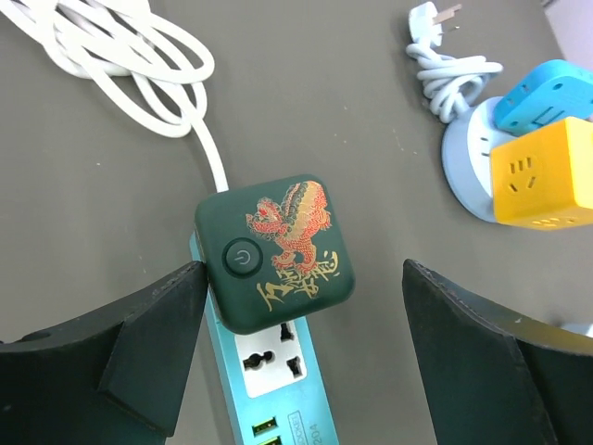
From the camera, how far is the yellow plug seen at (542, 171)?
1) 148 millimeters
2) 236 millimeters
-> 2
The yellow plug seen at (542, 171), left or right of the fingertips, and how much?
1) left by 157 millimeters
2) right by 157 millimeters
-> 2
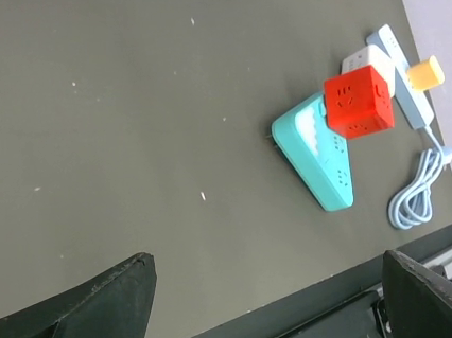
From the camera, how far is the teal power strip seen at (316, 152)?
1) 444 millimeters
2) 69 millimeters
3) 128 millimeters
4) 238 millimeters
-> 1
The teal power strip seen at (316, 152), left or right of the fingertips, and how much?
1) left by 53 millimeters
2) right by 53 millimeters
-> 2
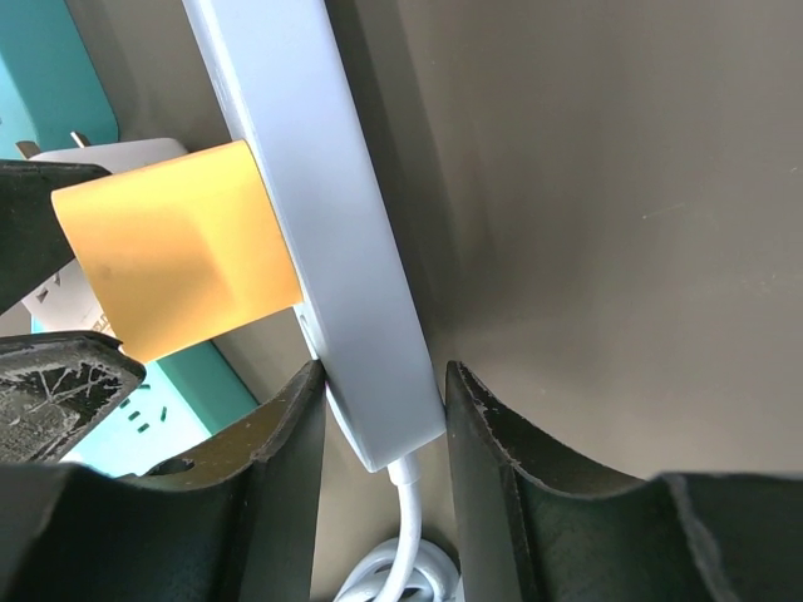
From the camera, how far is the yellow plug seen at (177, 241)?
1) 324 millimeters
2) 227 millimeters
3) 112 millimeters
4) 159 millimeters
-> 3
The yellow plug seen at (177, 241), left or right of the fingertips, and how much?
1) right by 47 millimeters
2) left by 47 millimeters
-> 2
